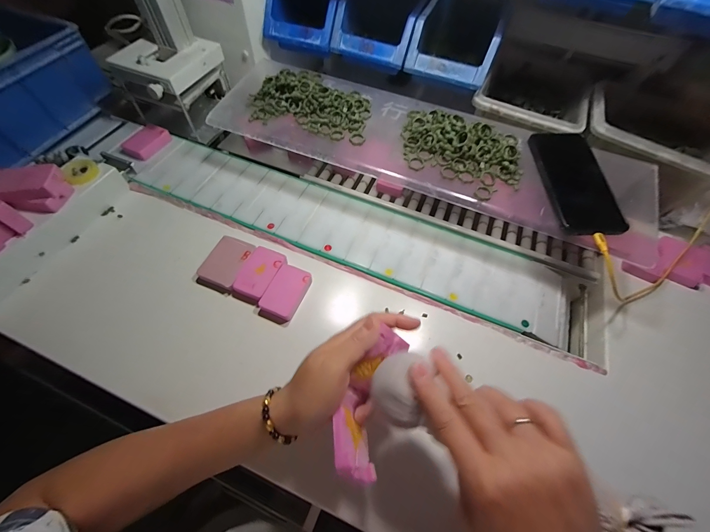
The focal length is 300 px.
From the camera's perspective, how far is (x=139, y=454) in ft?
0.840

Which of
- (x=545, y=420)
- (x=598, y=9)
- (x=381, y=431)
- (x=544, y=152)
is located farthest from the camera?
(x=598, y=9)

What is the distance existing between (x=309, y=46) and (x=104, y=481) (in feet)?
1.951

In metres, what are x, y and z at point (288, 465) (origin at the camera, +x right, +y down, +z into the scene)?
(-0.067, 0.202, 0.304)

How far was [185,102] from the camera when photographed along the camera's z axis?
1.649ft

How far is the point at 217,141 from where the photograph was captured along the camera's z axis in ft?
1.848

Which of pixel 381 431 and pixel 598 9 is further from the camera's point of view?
pixel 598 9

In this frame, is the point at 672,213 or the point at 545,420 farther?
the point at 672,213

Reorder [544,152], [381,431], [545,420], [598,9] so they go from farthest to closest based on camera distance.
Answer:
[598,9] → [544,152] → [381,431] → [545,420]

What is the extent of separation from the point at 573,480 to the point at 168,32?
0.712 m

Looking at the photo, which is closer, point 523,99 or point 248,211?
point 248,211

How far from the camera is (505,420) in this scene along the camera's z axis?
0.209m

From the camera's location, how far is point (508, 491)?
6.77 inches

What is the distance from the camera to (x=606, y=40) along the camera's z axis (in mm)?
473

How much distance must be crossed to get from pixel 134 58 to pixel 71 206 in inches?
10.30

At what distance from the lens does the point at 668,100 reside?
1.539 ft

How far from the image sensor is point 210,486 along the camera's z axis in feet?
1.394

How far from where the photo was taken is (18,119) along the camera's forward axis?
1.526 ft

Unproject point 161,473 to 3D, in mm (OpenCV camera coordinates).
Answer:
(-161, 173, 250)

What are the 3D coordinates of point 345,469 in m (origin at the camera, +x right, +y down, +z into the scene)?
(-0.007, 0.155, 0.229)

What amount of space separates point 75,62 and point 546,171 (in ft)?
2.514

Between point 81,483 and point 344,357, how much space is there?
0.770 ft

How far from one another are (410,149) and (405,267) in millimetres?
163
